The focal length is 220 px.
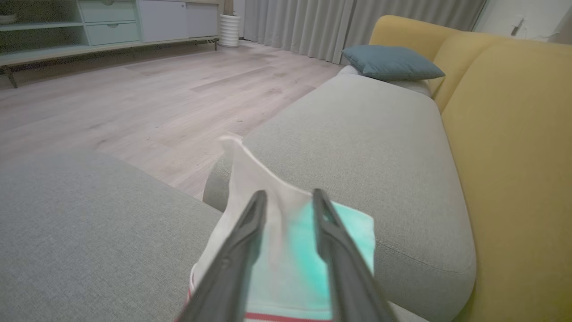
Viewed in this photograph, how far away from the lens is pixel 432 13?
2459 millimetres

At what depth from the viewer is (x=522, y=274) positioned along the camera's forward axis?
0.314 metres

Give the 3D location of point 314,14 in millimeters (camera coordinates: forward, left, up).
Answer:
(2961, -384, 2246)

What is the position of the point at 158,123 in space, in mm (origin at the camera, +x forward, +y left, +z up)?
(1195, 700, 305)

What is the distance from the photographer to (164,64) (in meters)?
2.005

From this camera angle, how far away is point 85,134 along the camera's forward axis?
103.1 centimetres

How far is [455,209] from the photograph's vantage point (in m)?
0.451

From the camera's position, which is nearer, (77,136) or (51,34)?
(77,136)

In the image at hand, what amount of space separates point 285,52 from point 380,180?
11.142ft

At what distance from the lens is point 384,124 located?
0.681 metres

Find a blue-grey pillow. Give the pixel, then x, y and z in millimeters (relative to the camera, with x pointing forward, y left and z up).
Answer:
[390, 62], at (1219, -586, 651)

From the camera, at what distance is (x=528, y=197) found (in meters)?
0.356

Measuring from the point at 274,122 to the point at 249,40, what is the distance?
364.2 cm

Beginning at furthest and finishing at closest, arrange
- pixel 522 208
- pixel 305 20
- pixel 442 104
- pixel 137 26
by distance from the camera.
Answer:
1. pixel 305 20
2. pixel 137 26
3. pixel 442 104
4. pixel 522 208

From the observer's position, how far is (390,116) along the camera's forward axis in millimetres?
760

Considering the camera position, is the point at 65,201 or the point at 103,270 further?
the point at 65,201

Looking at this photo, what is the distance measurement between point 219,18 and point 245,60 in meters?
0.589

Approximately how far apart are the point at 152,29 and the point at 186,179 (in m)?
1.821
